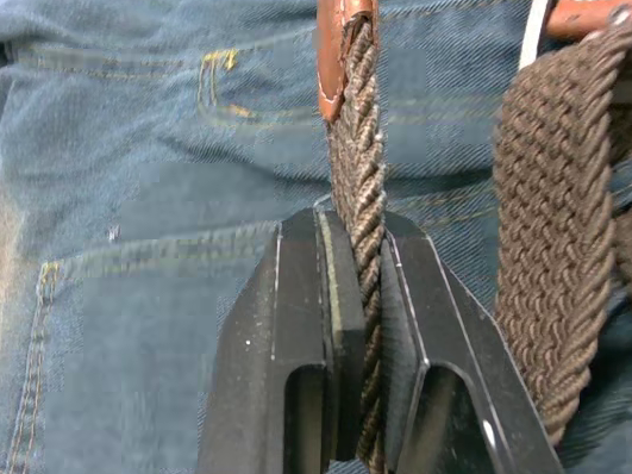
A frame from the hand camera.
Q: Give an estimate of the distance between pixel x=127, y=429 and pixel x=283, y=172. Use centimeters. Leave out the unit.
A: 10.8
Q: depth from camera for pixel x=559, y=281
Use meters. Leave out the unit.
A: 0.101
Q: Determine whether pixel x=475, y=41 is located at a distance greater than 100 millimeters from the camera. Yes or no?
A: yes
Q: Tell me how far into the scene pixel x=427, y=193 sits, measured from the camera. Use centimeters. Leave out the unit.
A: 14.1
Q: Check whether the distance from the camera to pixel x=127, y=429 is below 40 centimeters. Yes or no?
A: yes
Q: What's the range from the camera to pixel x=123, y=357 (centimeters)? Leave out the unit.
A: 17.9
